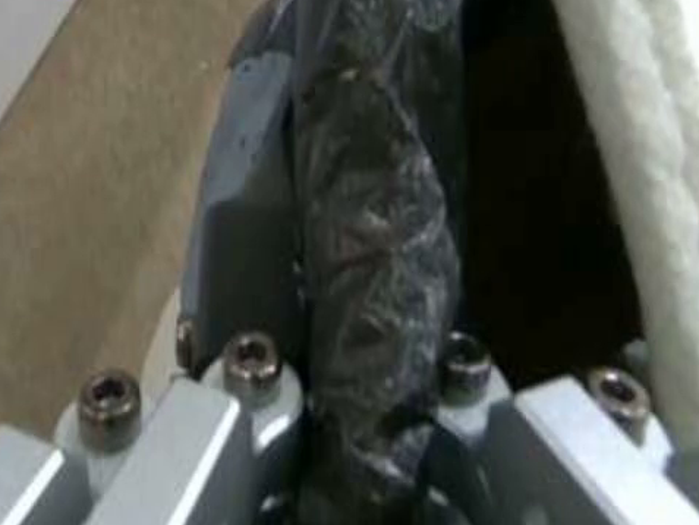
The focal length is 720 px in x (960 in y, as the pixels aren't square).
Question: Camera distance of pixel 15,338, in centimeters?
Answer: Somewhere near 49.0cm.

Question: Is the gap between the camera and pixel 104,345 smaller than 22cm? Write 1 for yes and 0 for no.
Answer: 0

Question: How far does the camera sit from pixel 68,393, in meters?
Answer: Depth: 0.490m.

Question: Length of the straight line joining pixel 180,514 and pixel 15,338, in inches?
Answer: Close to 18.6in.

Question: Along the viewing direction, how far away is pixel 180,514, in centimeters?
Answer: Around 7.3cm.

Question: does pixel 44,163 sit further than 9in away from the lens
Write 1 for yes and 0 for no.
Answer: 1

